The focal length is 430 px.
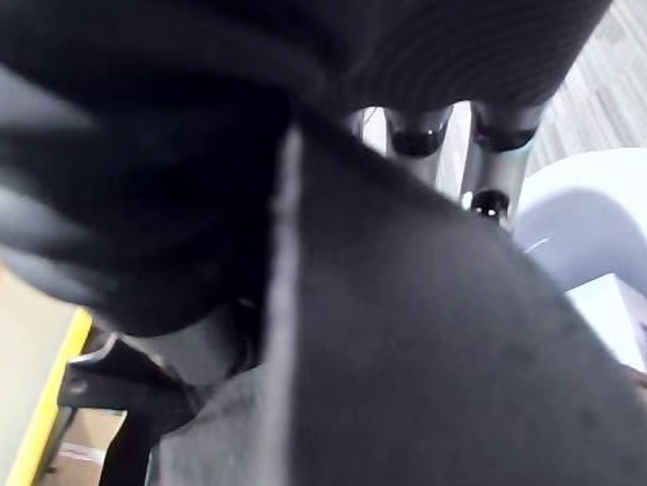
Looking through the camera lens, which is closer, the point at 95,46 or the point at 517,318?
the point at 95,46

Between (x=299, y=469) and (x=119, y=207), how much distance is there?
4.6 cm

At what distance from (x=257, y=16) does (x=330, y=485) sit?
0.062 m

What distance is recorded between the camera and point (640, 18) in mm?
843

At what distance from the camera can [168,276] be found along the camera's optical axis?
0.076 metres

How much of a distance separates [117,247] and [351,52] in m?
0.047

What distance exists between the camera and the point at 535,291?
83mm

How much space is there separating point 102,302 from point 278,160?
0.040 meters

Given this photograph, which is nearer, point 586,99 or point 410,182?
point 410,182

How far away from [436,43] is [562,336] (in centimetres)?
5.8

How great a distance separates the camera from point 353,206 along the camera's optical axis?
7.2cm

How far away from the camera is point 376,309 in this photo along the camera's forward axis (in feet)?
0.233

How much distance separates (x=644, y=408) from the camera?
0.263 ft

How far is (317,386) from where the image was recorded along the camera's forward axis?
63 mm

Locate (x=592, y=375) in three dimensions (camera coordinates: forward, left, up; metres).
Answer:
(0.077, -0.051, -0.025)

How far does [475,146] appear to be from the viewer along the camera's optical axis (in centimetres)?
12.2

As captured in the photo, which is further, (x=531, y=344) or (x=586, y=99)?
(x=586, y=99)

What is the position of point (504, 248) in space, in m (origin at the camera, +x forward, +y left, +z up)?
(0.087, -0.037, -0.001)

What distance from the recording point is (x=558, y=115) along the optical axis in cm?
89.1

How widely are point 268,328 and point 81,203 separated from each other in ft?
0.105

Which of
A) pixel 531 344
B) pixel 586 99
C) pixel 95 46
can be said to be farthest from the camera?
pixel 586 99

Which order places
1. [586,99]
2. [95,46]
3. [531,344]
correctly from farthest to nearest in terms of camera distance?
[586,99], [531,344], [95,46]

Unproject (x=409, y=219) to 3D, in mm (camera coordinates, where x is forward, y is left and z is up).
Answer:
(77, -15, 4)
